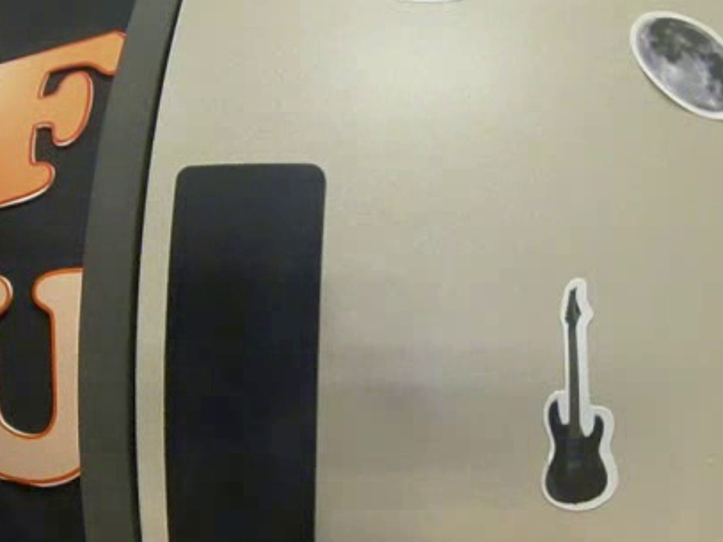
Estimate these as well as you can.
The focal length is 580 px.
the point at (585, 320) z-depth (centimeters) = 14.9
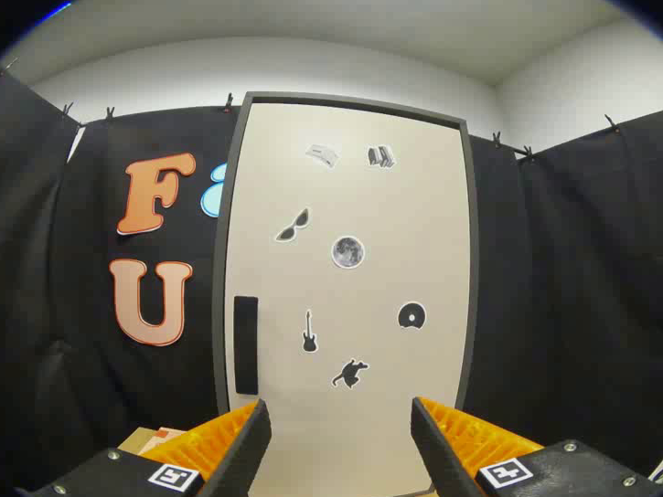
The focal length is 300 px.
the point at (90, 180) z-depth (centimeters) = 83.0
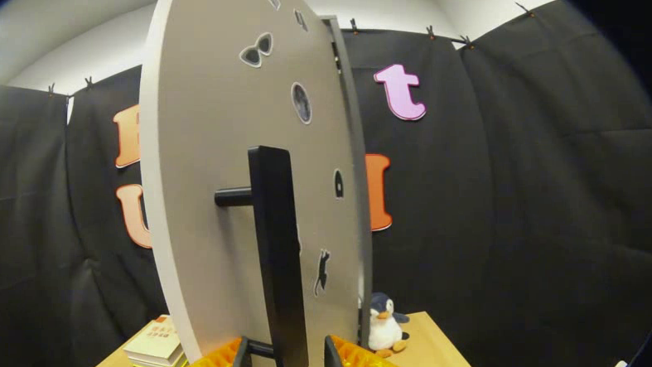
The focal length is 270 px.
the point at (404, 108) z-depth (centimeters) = 108.0
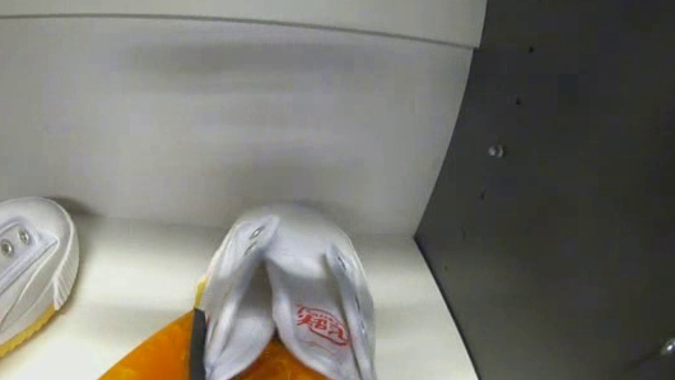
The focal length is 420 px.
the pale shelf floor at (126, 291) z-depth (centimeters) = 21.0
